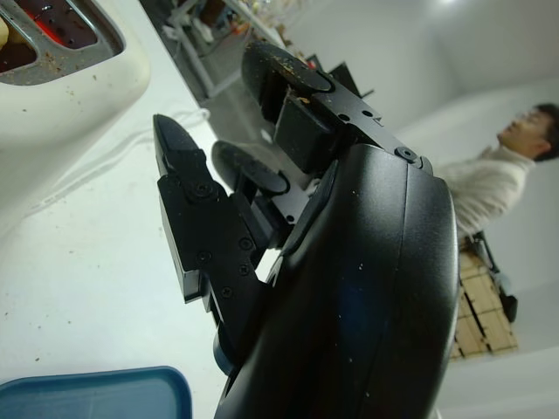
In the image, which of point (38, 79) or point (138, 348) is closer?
point (38, 79)

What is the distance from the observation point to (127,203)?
285mm

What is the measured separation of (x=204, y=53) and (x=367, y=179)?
9.231 ft

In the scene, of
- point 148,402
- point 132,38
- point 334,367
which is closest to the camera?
point 334,367

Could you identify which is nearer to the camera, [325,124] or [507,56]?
[325,124]

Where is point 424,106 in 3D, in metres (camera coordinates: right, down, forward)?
(1.772, -1.137, 3.006)

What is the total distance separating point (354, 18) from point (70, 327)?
4008 mm

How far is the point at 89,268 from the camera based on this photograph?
0.228m

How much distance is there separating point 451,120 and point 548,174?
1.049 m

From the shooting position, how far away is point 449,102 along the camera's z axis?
2.889m

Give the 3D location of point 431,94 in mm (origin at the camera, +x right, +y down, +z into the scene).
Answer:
(1837, -1251, 2961)

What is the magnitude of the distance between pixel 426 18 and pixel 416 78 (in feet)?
2.052

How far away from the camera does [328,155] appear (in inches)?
3.74

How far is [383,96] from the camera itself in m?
3.187

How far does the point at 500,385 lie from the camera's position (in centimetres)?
263.0

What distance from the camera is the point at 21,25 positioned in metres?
0.093

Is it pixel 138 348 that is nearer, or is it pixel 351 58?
pixel 138 348

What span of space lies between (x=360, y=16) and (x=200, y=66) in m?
2.172

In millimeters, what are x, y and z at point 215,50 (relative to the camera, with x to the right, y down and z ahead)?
(-525, -1485, 2511)

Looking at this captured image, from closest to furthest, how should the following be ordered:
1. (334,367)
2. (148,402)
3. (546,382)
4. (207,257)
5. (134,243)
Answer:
(334,367) < (207,257) < (148,402) < (134,243) < (546,382)

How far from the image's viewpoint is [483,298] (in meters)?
2.654

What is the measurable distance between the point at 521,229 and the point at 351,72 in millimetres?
2560

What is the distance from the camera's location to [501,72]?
104.08 inches
